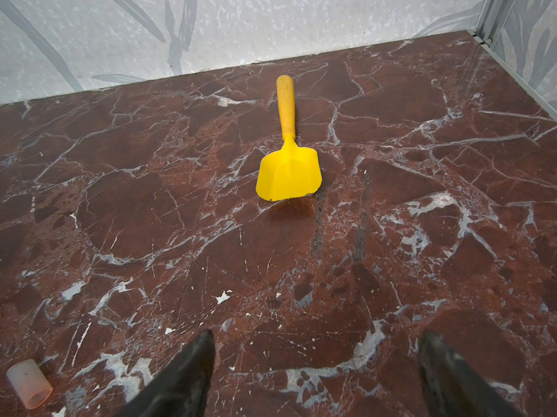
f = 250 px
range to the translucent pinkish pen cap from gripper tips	25.5 centimetres.
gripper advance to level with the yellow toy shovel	19.9 centimetres.
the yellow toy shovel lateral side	Left.
